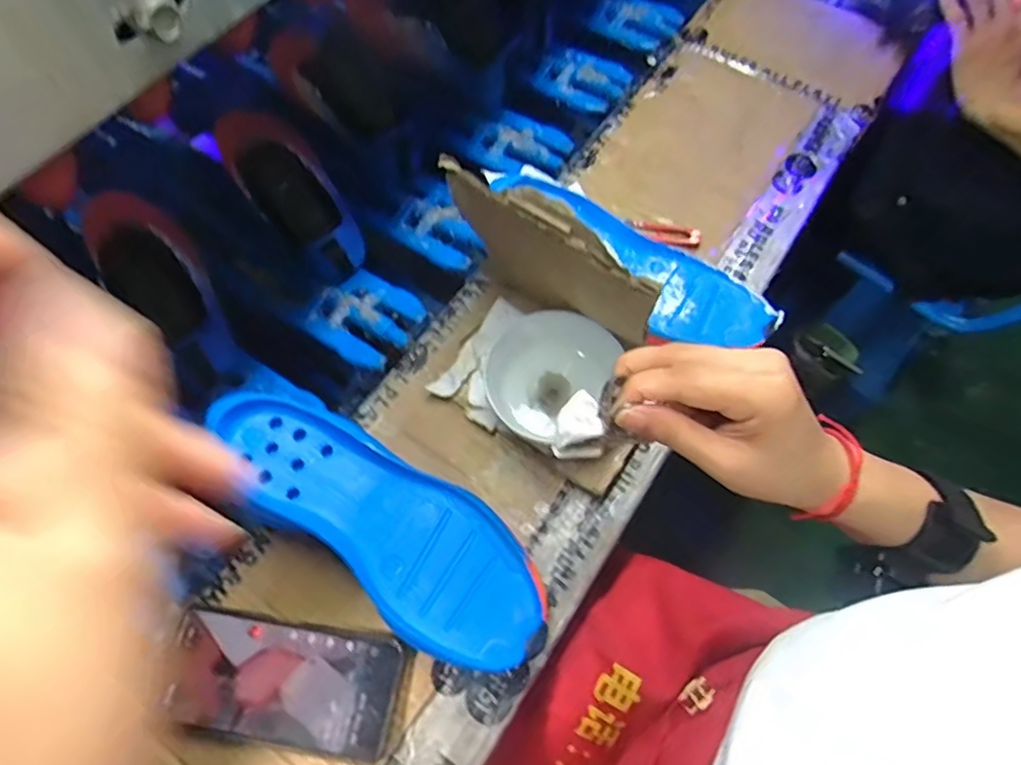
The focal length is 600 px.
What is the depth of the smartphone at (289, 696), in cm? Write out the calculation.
Opposite edges: (179, 667), (395, 702)
True size across the view ≈ 15.0 cm
Apparent size = √((395 − 179)² + (702 − 667)²) = 219 px
Distance = focal length × true size ÷ apparent size = 600 × 15.0 ÷ 219 = 41.1 cm
